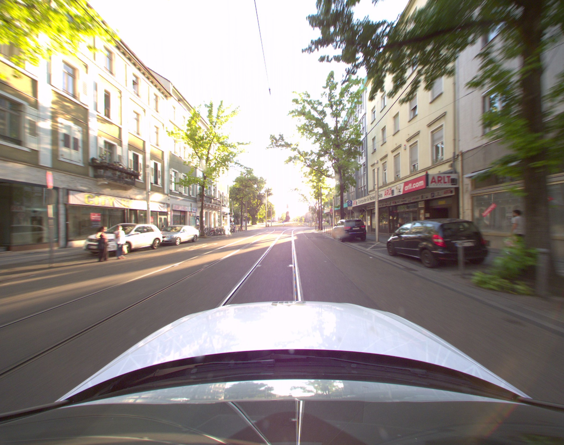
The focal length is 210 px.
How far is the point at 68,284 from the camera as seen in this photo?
564cm

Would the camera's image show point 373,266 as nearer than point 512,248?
No

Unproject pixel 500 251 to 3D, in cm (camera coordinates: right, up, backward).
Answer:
(495, -68, -487)

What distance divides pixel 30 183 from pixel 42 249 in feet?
11.4

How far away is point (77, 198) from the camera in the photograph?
1308 centimetres

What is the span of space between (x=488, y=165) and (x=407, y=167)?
12834mm

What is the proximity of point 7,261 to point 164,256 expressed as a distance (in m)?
5.81

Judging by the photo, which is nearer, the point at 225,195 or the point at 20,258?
the point at 20,258

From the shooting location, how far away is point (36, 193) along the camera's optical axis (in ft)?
39.8

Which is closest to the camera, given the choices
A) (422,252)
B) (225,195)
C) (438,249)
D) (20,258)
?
(438,249)

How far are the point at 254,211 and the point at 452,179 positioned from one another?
70237mm

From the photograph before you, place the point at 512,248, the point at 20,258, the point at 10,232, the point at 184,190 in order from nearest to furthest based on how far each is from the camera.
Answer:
the point at 512,248
the point at 20,258
the point at 10,232
the point at 184,190

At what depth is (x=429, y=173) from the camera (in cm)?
1190

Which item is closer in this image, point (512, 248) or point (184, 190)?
point (512, 248)

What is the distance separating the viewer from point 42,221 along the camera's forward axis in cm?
1209

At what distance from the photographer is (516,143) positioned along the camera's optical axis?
14.6ft

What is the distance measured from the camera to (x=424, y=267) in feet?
23.3

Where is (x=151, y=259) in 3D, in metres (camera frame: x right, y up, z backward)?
(-6.08, -1.69, -9.52)

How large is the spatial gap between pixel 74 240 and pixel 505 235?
19844 millimetres

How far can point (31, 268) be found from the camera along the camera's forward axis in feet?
24.9

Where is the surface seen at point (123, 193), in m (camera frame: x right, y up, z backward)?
(-12.98, 2.21, -16.88)

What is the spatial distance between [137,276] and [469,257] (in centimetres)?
1015

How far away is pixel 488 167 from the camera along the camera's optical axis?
5650mm
